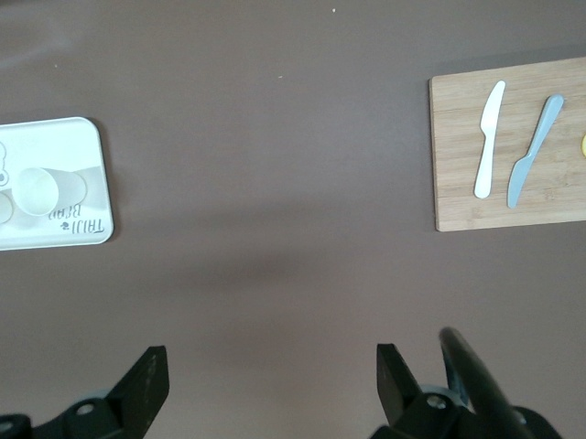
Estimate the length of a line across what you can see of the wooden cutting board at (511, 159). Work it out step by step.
Actual span: about 23.7 cm
Edges: (507, 68), (514, 225)
Span in the image = sqrt((514 - 507)^2 + (225 - 68)^2) = 157 px
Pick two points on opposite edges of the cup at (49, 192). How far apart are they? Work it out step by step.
Actual span: about 7.3 cm
Edges: (49, 169), (49, 212)
Span in the image = 212 - 169 = 43 px
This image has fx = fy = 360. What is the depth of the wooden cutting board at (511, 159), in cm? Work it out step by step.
Depth = focal length * actual span / span in the image = 360 * 23.7 / 157 = 54.3 cm
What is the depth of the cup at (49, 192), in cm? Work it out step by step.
Depth = focal length * actual span / span in the image = 360 * 7.3 / 43 = 61.1 cm
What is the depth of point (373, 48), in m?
0.545
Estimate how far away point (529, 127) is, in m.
0.527
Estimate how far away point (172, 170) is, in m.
0.605
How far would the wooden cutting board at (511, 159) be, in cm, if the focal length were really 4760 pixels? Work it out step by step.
Depth = focal length * actual span / span in the image = 4760 * 23.7 / 157 = 718.5 cm
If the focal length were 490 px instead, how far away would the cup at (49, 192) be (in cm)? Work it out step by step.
Depth = focal length * actual span / span in the image = 490 * 7.3 / 43 = 83.2 cm
